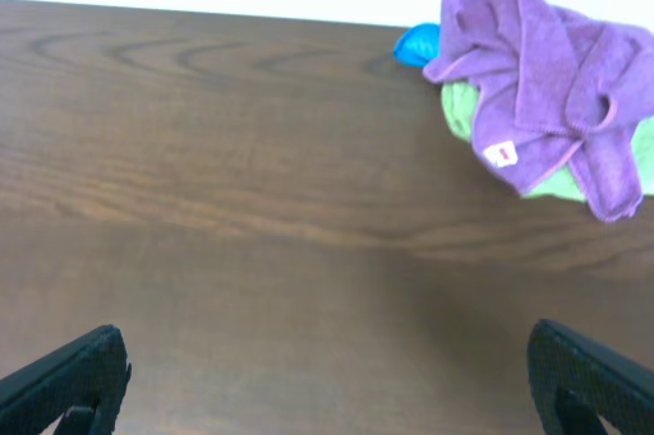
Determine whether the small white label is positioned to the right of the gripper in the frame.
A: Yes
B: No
A
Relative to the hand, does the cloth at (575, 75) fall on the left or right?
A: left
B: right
B
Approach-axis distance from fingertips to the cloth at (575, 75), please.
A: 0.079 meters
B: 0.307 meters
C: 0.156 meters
B
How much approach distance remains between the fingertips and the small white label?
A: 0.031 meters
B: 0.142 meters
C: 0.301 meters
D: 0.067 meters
C
